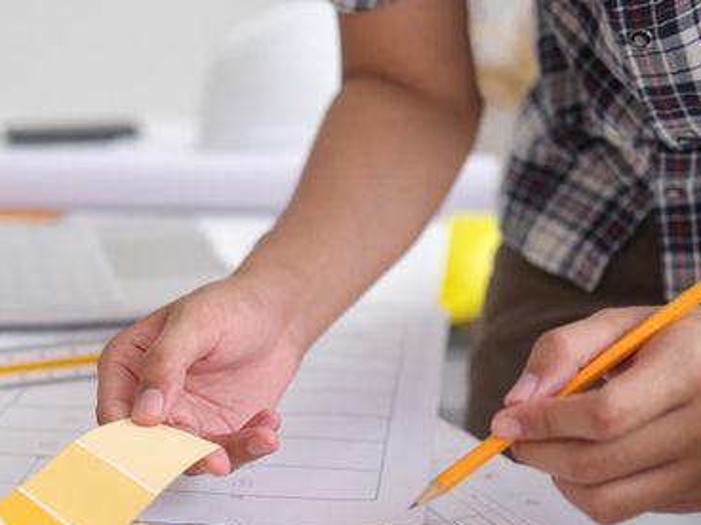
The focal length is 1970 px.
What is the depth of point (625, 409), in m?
0.97
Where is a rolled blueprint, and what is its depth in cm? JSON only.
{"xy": [140, 177], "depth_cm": 186.1}
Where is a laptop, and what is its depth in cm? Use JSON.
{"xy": [2, 246], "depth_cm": 160.3}
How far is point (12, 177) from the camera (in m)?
1.86
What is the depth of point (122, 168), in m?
1.87
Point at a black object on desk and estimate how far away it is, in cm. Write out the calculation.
Pixel: (67, 132)
Endpoints: (4, 136), (138, 130)
Size in pixels = √((138 − 4)² + (136 − 130)²) = 134 px
Actual size ≈ 14.5 cm
Distance from the camera = focal length × actual size / size in pixels = 1970 × 14.5 / 134 = 213.2 cm
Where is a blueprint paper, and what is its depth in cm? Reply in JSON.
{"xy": [273, 491], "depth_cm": 112.0}
